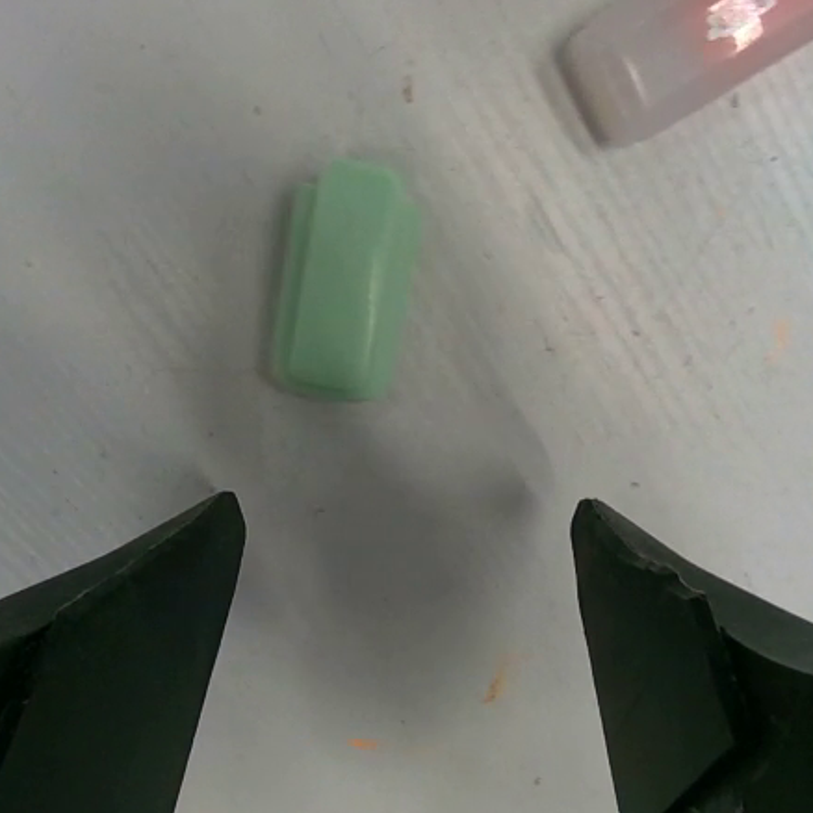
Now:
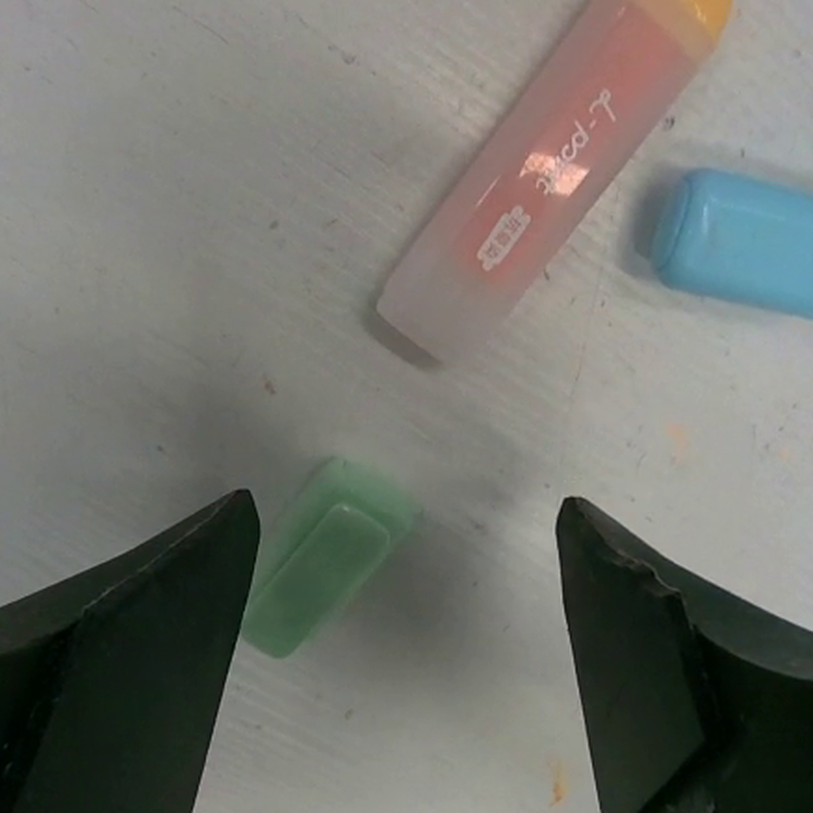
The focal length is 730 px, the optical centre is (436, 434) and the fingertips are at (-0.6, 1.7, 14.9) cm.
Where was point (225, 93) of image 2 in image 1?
out of view
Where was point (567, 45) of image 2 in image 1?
out of view
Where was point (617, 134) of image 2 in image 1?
out of view
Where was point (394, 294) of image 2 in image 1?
[603, 29]
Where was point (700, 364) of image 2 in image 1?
out of view
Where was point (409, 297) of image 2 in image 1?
[621, 35]
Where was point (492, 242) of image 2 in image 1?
[723, 14]
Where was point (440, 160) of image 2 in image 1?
out of view
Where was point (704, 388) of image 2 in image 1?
out of view
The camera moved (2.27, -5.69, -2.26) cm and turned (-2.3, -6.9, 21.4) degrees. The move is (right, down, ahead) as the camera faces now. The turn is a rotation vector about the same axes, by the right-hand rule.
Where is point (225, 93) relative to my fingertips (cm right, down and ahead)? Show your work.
Match in image 1: out of view, so can't triangulate
Estimated depth ≈ 13.9 cm
Right of the camera = (x − centre x) × depth ÷ focal length = (225 − 436) × 13.9 ÷ 730 = -4.0 cm
Down from the camera = (y − centre y) × depth ÷ focal length = (93 − 434) × 13.9 ÷ 730 = -6.5 cm
Offset = (right, down, depth) − fingertips = (-4.0, -6.5, 13.9) − (-0.6, 1.7, 14.9) = (-3.4, -8.2, -1.0) cm
Is that point where the fingertips would close? no
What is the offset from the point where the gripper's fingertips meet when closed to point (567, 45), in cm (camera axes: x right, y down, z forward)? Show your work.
Match in image 1: out of view, so can't triangulate
Estimated depth ≈ 13.4 cm
Right of the camera = (x − centre x) × depth ÷ focal length = (567 − 436) × 13.4 ÷ 730 = 2.4 cm
Down from the camera = (y − centre y) × depth ÷ focal length = (45 − 434) × 13.4 ÷ 730 = -7.1 cm
Offset = (right, down, depth) − fingertips = (2.4, -7.1, 13.4) − (-0.6, 1.7, 14.9) = (3.0, -8.8, -1.5) cm
Is that point where the fingertips would close? no
